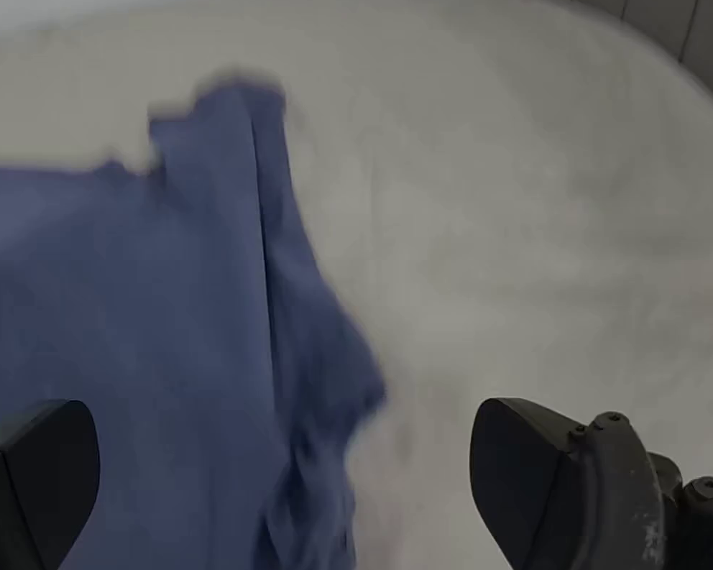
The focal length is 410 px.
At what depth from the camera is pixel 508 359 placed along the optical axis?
0.794 feet

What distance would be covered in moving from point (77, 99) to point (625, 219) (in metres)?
0.63

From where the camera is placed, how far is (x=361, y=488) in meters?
0.20

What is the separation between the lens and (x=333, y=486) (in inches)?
7.66

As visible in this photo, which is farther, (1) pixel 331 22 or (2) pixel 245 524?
(1) pixel 331 22

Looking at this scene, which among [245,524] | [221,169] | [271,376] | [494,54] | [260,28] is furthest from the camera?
[260,28]

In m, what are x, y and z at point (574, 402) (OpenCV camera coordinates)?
(0.134, 0.075, 0.226)

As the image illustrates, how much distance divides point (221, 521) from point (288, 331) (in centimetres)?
11.3

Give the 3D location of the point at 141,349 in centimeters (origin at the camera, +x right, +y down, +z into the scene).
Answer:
(-12.6, 4.3, 22.0)

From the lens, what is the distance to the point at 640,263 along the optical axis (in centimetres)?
27.8

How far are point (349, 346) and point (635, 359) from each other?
0.19 meters

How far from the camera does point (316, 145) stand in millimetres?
347

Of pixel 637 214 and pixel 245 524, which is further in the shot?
pixel 637 214

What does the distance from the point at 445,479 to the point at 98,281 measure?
25.0cm

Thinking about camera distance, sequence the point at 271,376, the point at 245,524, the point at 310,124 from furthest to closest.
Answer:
the point at 310,124
the point at 271,376
the point at 245,524

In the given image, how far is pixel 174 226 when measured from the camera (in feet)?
0.89

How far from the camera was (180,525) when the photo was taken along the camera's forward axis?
6.83 inches

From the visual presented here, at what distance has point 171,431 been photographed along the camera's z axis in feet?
0.65

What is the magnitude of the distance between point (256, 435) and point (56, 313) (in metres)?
0.16

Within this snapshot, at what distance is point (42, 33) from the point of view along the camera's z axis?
0.62 metres

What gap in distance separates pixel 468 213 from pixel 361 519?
22.4 cm

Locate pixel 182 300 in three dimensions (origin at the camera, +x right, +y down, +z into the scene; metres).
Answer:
(-0.108, 0.012, 0.240)

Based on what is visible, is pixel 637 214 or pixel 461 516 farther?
pixel 637 214
